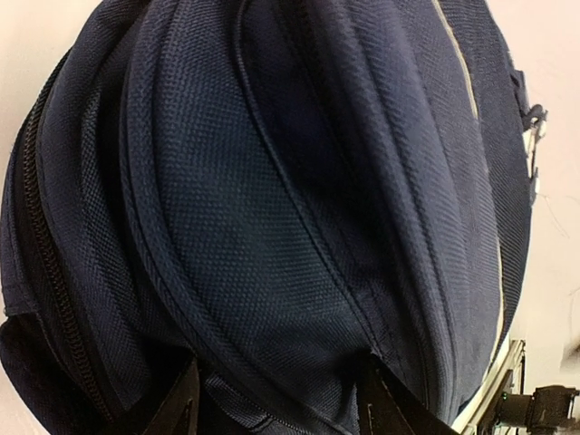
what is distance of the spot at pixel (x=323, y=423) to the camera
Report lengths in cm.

9.2 centimeters, roughly.

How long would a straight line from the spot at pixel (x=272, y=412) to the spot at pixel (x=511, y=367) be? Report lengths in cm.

Approximately 65.5 centimeters.

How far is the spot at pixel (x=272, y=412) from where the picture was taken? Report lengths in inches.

That's 3.5 inches.

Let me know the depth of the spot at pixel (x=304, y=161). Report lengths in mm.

Depth: 69 millimeters.

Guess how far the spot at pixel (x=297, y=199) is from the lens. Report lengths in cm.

That's 7.3 centimeters.

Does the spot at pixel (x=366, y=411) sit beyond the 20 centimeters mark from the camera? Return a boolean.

false

